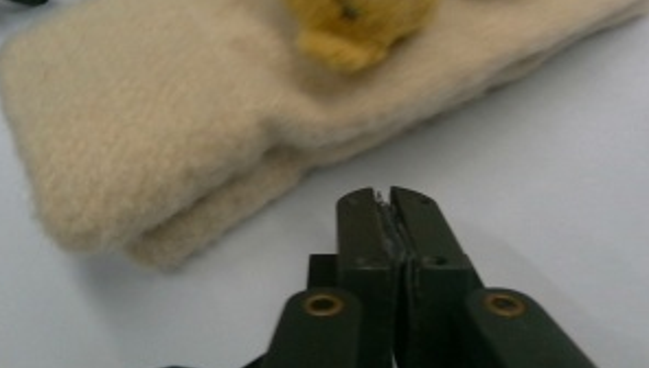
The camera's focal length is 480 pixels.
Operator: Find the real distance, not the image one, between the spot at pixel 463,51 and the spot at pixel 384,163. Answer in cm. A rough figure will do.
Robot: Straight line: 4 centimeters.
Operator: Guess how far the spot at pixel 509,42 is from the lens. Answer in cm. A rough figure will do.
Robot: Around 14 centimeters.
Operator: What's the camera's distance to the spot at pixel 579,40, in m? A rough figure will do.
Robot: About 0.15 meters from the camera.
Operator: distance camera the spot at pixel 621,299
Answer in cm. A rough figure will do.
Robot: 11 centimeters, roughly.
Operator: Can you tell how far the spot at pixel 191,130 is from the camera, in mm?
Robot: About 117 millimeters.
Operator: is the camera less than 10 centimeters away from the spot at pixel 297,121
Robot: No.
